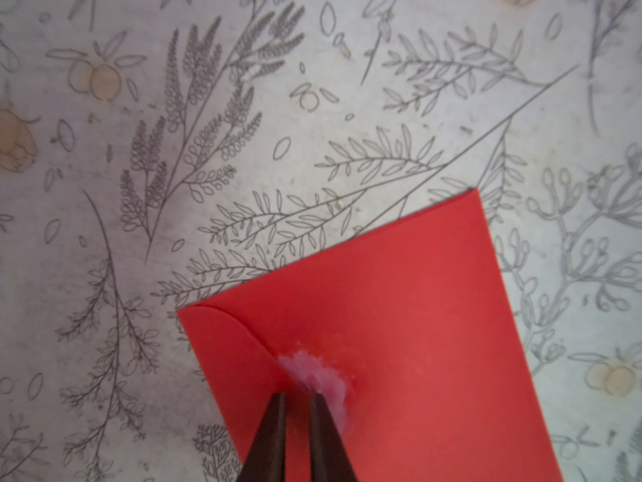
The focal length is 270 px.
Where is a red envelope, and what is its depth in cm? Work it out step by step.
Pixel: (387, 315)
Opposite edges: (225, 422), (518, 336)
Apparent size = √((518 − 225)² + (422 − 336)²) = 305 px
Real size ≈ 10.6 cm
Distance from the camera = focal length × real size ÷ apparent size = 270 × 10.6 ÷ 305 = 9.4 cm
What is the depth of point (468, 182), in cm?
8.7
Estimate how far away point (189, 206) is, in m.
0.09
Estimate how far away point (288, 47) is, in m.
0.08
